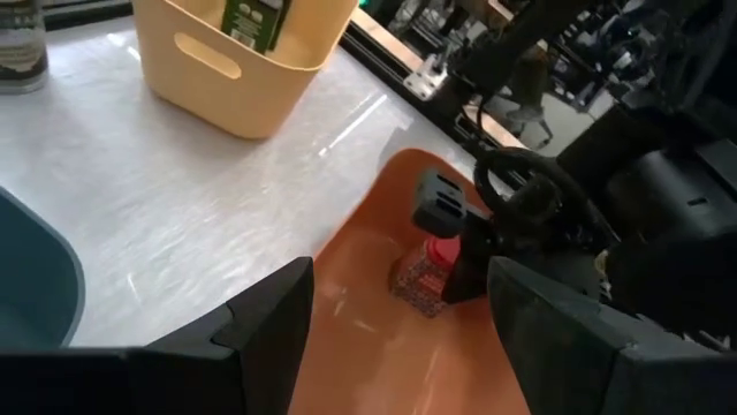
Between pixel (273, 55) and the red-capped spice tin at (428, 268), the object deeper in the scene is pixel (273, 55).
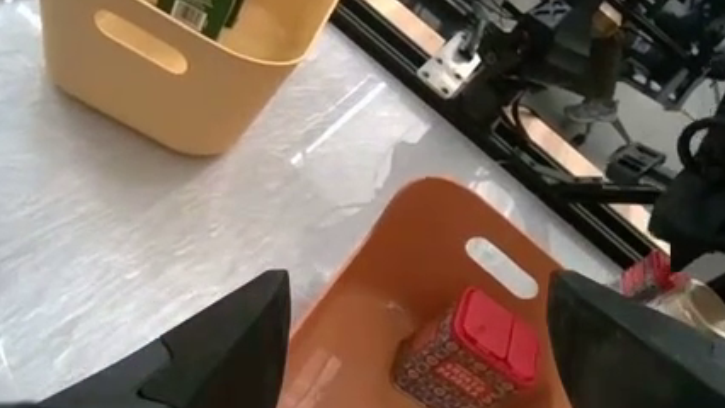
Between pixel (417, 283) and the red tin at (465, 354), the object deeper in the scene is pixel (417, 283).
